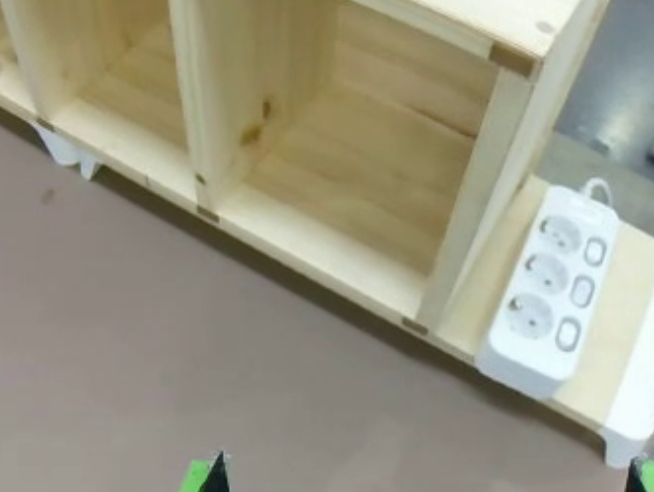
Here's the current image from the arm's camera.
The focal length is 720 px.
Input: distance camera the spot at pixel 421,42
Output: 56.8 centimetres.
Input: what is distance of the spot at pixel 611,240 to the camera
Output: 55.8 centimetres.
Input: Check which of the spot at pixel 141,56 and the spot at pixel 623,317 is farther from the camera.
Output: The spot at pixel 141,56.
